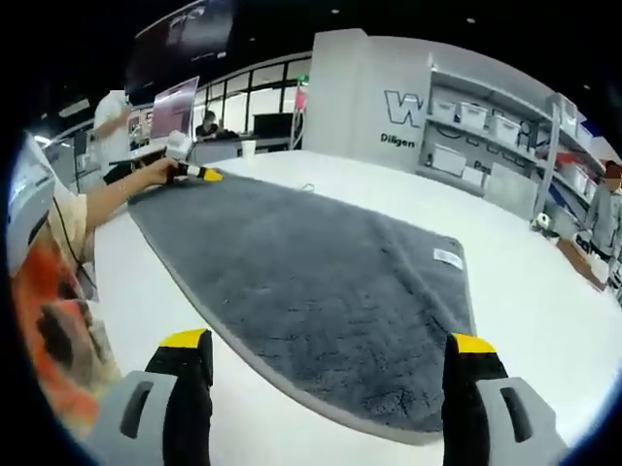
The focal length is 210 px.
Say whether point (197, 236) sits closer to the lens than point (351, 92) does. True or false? true
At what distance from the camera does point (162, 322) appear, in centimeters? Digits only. 13.9
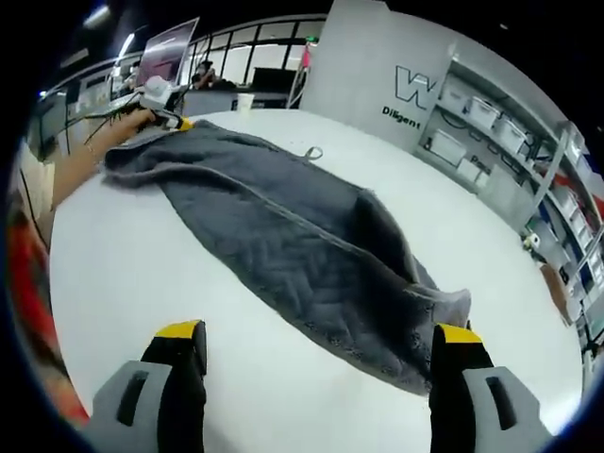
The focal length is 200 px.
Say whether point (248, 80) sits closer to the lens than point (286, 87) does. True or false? false
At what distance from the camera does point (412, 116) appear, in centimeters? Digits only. 196.1
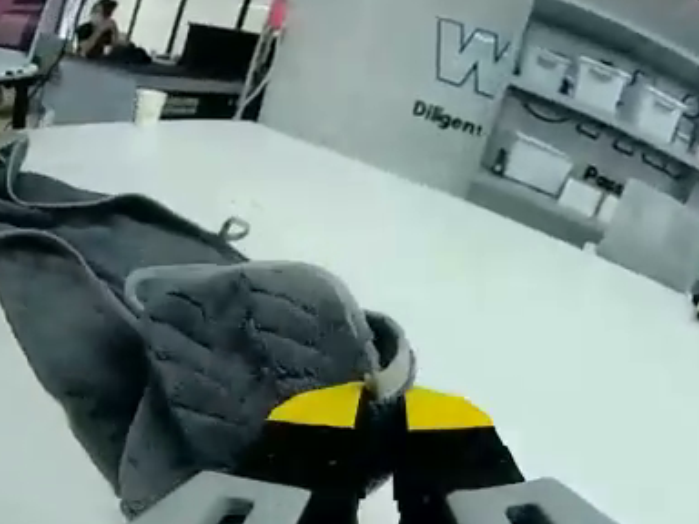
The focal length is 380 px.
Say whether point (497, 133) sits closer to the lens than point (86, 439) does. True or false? false
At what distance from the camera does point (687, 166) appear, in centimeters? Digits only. 184.4
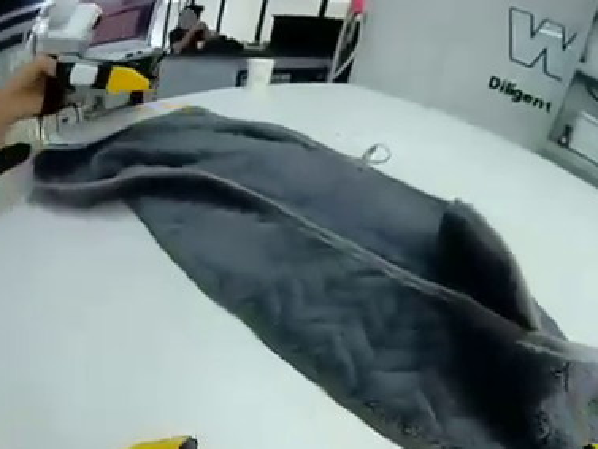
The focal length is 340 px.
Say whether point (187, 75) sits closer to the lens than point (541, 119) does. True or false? false
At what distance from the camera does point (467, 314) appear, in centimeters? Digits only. 16.5
